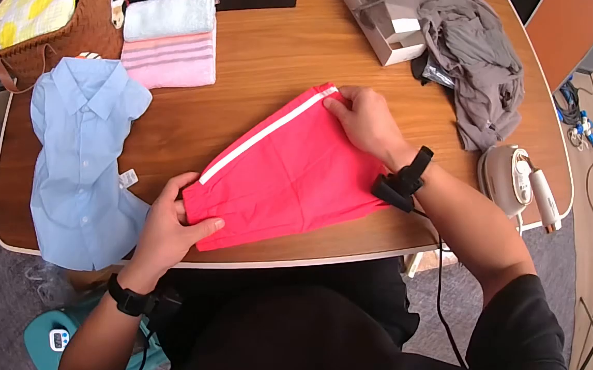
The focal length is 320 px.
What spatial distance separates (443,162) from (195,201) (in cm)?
41.7

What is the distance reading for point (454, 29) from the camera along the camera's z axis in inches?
19.73

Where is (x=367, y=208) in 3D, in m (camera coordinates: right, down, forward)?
(0.112, 0.037, 0.492)

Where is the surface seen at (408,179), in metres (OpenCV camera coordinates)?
(0.151, -0.005, 0.408)

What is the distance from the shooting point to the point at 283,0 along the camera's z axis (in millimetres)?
547

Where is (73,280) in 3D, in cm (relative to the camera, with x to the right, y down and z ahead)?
(-77.9, 36.7, 89.0)

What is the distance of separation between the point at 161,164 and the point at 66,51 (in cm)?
26.1

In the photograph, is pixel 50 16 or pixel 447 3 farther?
pixel 447 3

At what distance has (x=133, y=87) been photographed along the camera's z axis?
0.454 metres

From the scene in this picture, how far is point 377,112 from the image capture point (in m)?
0.425

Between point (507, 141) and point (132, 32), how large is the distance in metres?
0.763

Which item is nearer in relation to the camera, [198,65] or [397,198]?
[397,198]

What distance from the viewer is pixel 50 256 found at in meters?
0.419

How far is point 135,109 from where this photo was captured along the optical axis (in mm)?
452

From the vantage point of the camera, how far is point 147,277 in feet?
1.192

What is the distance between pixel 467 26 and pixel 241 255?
591 millimetres

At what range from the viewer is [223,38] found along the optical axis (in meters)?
0.546

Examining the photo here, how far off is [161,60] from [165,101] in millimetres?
75

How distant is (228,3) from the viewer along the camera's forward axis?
0.535 m

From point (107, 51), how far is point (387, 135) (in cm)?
50.0
